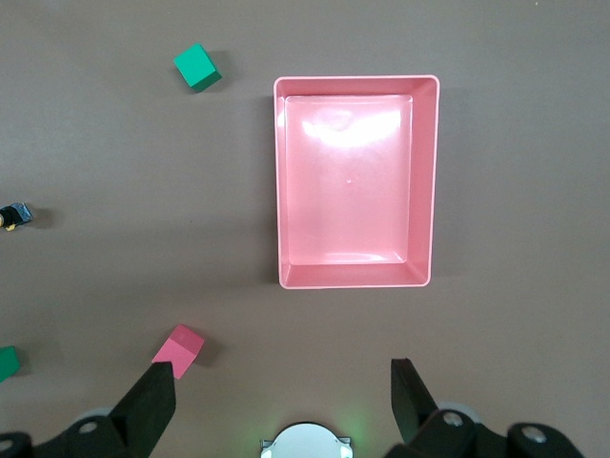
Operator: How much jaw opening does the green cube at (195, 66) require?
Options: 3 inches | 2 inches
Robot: 2 inches
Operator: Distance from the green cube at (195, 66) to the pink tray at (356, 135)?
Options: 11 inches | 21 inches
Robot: 11 inches
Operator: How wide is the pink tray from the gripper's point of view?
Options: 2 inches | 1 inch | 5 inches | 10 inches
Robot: 10 inches
